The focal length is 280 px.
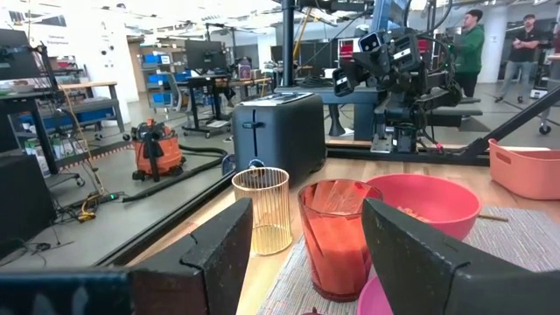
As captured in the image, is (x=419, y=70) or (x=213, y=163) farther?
(x=213, y=163)

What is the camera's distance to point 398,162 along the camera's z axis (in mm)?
704

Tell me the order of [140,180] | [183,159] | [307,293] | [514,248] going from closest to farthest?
[307,293], [514,248], [140,180], [183,159]

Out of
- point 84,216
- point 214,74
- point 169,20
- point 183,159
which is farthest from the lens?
point 169,20

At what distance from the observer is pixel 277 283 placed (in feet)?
1.119

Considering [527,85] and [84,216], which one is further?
[527,85]

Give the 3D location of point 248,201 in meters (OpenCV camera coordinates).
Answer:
(-0.012, 0.015, 0.101)

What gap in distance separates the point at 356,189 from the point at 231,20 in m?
5.346

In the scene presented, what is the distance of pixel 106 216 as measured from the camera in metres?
2.215

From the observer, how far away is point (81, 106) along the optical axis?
143.66 inches

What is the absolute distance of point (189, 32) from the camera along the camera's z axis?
5146 mm

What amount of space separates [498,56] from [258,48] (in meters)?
3.875

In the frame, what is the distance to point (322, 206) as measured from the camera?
13.74 inches

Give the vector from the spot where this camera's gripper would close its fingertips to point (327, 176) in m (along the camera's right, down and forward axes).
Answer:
(0.094, 0.018, 0.547)

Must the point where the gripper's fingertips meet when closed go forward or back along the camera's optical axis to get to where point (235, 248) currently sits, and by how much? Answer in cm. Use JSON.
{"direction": "back", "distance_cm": 2.9}

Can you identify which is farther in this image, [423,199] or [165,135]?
[165,135]

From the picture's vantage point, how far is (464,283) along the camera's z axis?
0.180ft

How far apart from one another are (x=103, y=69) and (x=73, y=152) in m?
2.231

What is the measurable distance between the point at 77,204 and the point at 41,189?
354mm

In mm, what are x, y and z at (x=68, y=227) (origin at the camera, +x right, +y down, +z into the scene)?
(-1593, 499, 2089)

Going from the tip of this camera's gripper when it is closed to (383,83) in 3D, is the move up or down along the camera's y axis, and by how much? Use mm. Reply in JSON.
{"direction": "up", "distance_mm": 172}

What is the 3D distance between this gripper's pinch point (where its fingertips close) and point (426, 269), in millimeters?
50

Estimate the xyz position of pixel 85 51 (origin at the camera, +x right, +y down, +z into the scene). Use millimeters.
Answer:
(-3279, -1811, 4661)

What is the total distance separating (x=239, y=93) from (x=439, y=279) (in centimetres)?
506.0

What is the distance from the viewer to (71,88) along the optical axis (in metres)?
3.509

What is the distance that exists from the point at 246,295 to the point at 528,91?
220.88 inches

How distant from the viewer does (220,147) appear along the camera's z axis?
367.8cm
